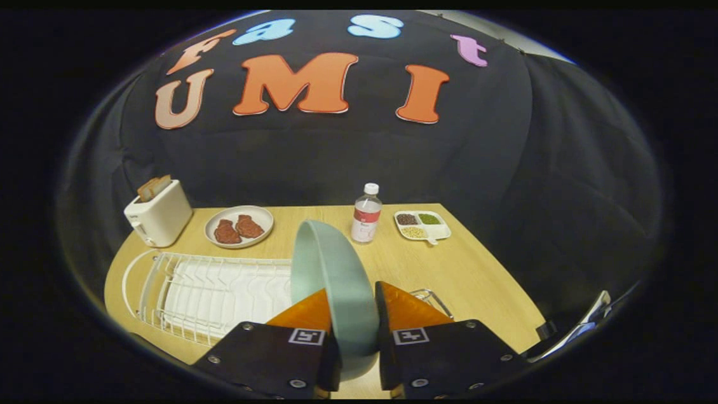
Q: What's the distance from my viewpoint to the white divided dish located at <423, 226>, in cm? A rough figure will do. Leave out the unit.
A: 59
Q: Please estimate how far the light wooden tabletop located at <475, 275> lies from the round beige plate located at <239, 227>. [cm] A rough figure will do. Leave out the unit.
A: 62
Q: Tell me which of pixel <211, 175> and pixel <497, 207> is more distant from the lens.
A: pixel <497, 207>
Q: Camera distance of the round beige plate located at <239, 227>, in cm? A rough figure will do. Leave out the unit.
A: 47
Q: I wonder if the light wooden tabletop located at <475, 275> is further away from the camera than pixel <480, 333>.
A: Yes.
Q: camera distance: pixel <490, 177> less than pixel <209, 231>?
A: No.
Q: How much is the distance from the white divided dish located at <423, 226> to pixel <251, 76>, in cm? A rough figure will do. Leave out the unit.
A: 70
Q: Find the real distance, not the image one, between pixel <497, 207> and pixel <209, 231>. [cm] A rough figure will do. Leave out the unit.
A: 111
